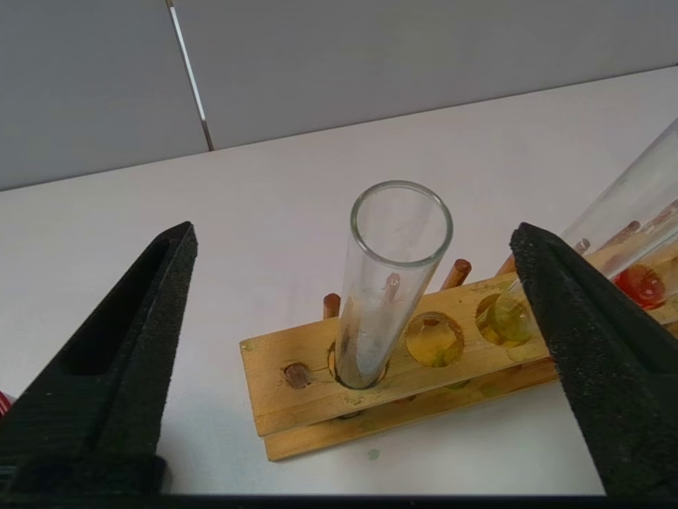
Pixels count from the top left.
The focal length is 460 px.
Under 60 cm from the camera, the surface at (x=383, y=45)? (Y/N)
Y.
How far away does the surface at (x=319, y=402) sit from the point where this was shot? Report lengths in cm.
It's 16.6 cm away.
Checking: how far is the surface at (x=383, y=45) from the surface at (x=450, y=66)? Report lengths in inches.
About 2.5 in, straight-line.
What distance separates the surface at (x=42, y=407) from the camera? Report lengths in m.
0.069 m.
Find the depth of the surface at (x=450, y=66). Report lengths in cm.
33.8 cm from the camera.
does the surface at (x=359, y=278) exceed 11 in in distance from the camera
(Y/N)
N.
